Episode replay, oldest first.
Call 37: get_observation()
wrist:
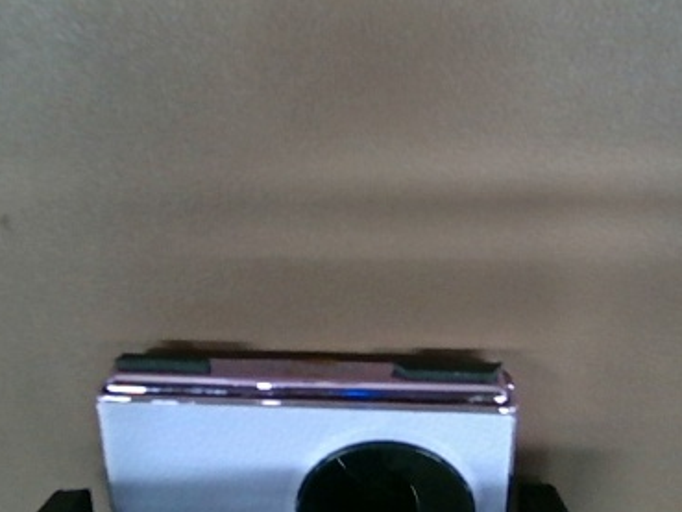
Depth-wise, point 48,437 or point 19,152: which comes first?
point 19,152
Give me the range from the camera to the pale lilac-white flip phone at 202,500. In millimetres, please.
132 mm
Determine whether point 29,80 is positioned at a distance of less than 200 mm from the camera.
yes
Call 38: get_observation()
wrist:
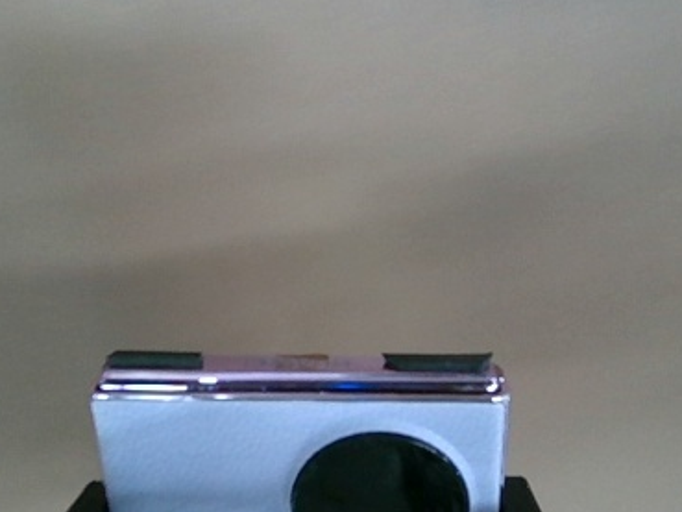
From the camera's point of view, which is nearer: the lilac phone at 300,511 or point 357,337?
the lilac phone at 300,511
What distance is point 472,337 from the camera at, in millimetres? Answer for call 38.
290 mm
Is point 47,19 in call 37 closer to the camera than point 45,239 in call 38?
yes
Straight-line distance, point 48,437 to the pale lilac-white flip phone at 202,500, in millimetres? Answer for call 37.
38 mm
